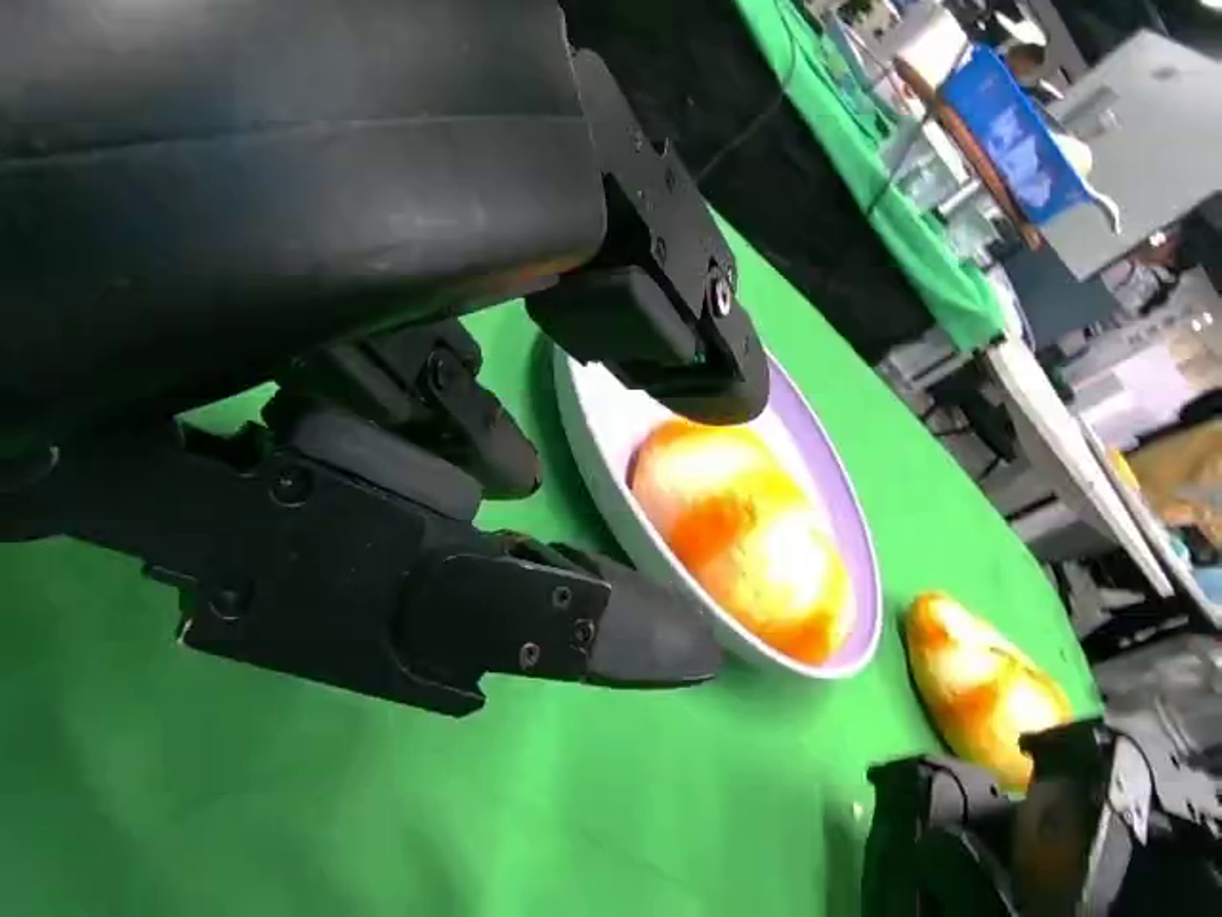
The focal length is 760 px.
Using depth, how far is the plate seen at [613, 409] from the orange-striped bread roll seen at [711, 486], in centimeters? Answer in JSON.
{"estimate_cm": 7.0}
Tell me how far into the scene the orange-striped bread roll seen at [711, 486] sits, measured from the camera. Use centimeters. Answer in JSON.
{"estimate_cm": 25.1}
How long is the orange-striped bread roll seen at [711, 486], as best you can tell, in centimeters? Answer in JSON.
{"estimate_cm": 10.0}
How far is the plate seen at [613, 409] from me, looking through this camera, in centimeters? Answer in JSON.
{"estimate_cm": 30.5}
